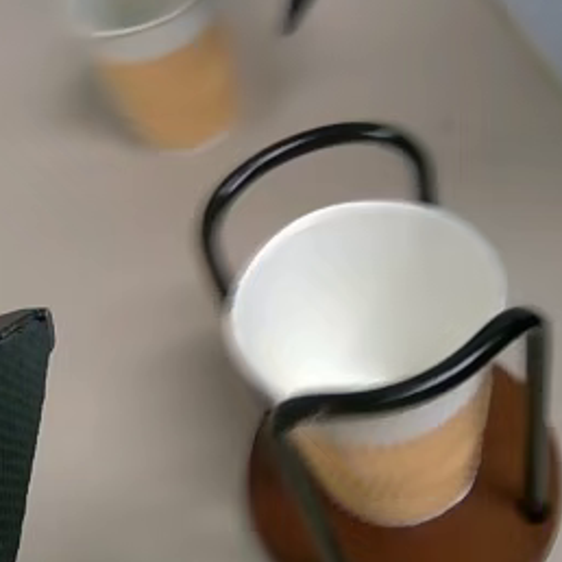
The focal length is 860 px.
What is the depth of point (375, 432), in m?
0.20
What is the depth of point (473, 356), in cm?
18.8
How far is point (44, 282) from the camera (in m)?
0.38
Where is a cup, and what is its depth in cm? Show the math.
Position in the image: (157, 42)
Edge pixels: (93, 65), (225, 34)
Size in pixels = √((225 − 93)² + (65 − 34)²) = 136 px
Real size ≈ 6.1 cm
Depth = focal length × real size / size in pixels = 860 × 6.1 / 136 = 38.6 cm
